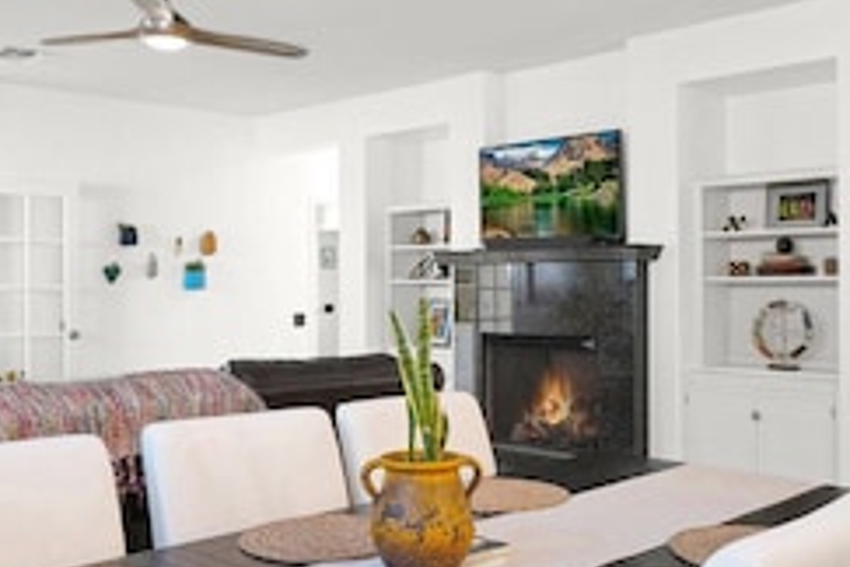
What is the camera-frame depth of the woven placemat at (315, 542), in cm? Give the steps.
Edges: (238, 547), (369, 530)
Physical size across the line of sight ≈ 24.2 cm
Size in the image = √((369 − 238)² + (547 − 530)²) = 132 px
Focal length ≈ 990 px
Depth = focal length × physical size ÷ size in the image = 990 × 24.2 ÷ 132 = 181.5 cm
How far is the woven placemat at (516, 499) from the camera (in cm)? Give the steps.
Edges: (472, 504), (571, 493)
Physical size across the line of sight ≈ 22.1 cm
Size in the image = √((571 − 472)² + (504 − 493)²) = 100 px
Depth = focal length × physical size ÷ size in the image = 990 × 22.1 ÷ 100 = 218.8 cm
